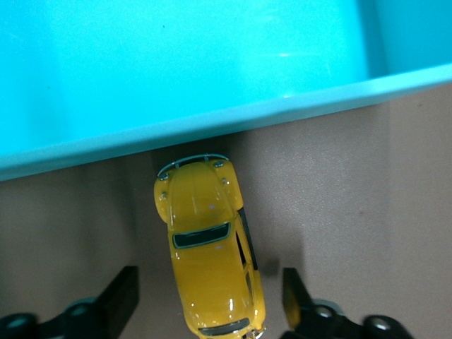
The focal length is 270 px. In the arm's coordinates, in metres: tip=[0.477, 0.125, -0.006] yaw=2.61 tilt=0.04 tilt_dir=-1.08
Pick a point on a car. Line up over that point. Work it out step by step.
Car: at (208, 246)
Where the gripper would land: (211, 276)
Error right in the picture ~ 0.003 m
Error up in the picture ~ 0.028 m
Picture right, in the arm's axes = (cos(yaw), sin(yaw)) = (cos(2.61), sin(2.61)) = (-0.862, 0.507)
Picture up, in the arm's axes = (-sin(yaw), cos(yaw)) = (-0.507, -0.862)
Move = error right * picture right + error up * picture up = 0.003 * (-0.862, 0.507) + 0.028 * (-0.507, -0.862) = (-0.017, -0.023) m
Target = tip + move = (0.477, 0.125) + (-0.017, -0.023) = (0.460, 0.102) m
Distance to move = sqrt((-0.017)**2 + (-0.023)**2) = 0.029 m
Already lined up (within 0.02 m)? 0.029 >= 0.02, so no
